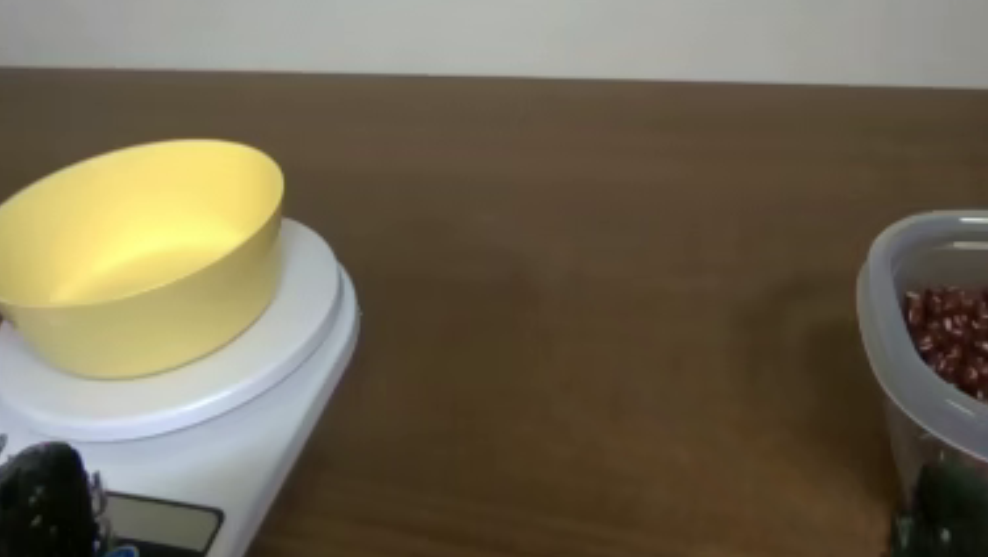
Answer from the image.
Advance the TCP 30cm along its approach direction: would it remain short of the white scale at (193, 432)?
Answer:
no
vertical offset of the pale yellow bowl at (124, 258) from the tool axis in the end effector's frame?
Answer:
12cm down
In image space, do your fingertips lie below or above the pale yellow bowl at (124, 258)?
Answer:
below
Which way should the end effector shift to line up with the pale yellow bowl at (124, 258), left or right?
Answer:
left
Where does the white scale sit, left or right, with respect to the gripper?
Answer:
left
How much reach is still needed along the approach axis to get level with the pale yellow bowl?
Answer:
26cm
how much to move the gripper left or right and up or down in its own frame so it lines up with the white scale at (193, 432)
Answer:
12cm left, 14cm down
